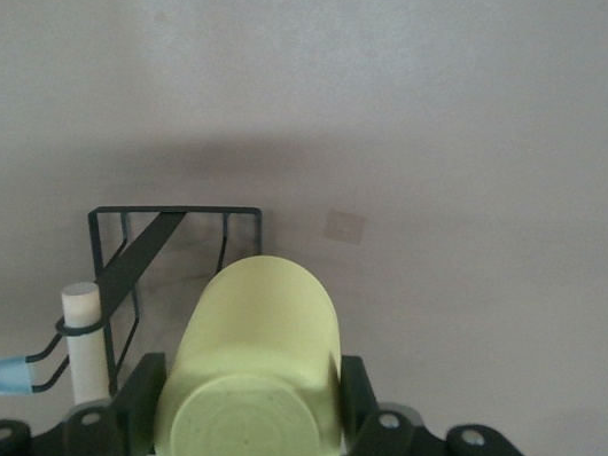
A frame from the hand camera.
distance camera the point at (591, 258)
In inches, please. Maybe 14.4 inches.
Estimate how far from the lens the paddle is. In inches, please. I can't spot any paddle.
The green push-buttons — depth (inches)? I don't see the green push-buttons anywhere in the frame.
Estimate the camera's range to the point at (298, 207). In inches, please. It's 13.5 inches away.
